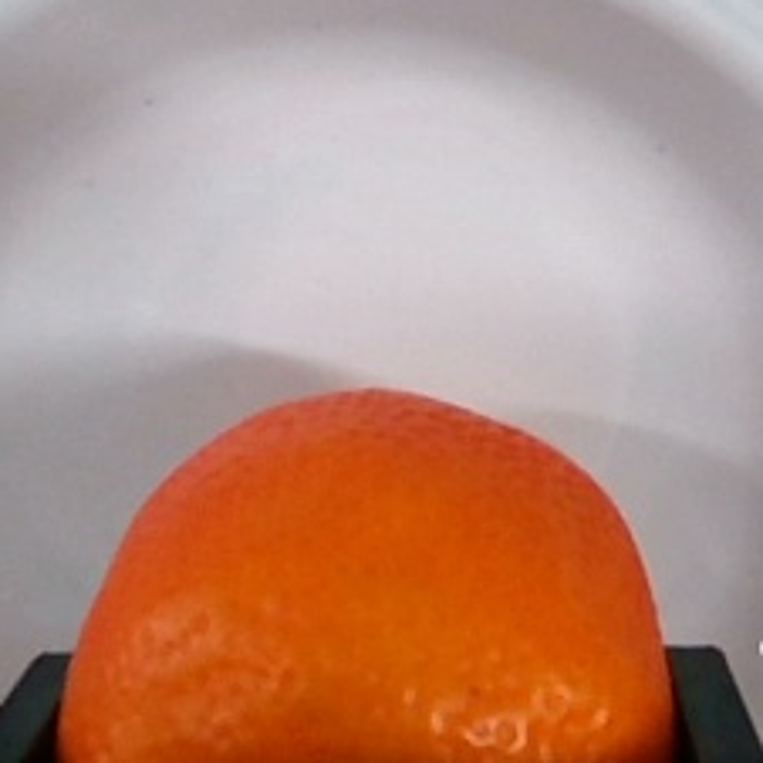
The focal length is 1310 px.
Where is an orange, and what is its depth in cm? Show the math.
Pixel: (369, 710)
Edge pixels: (59, 725), (670, 725)
Apparent span = 670 - 59 = 611 px
Actual span ≈ 6.1 cm
Depth = focal length * actual span / apparent span = 1310 * 6.1 / 611 = 13.1 cm
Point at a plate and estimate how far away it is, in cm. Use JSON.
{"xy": [221, 32], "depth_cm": 17.1}
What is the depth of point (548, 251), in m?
0.18
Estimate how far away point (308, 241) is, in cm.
18.5
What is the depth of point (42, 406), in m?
0.19
